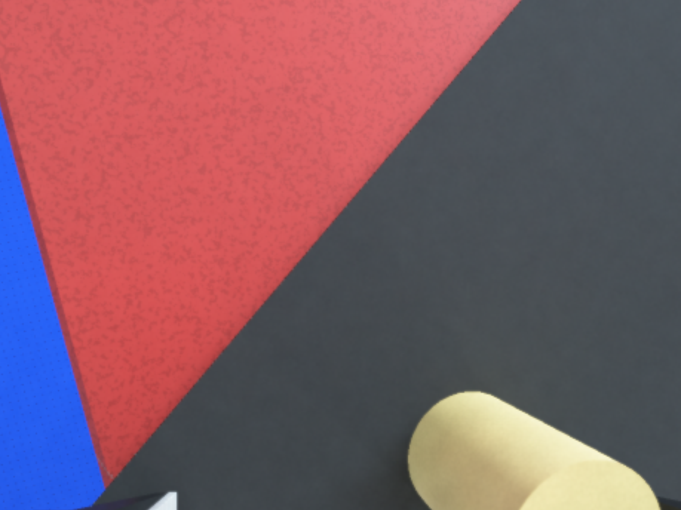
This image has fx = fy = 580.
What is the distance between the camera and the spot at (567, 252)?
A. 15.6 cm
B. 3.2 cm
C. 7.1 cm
A

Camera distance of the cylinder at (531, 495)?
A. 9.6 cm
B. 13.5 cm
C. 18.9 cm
A

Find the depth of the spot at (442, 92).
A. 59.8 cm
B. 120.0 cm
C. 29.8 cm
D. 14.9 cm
D

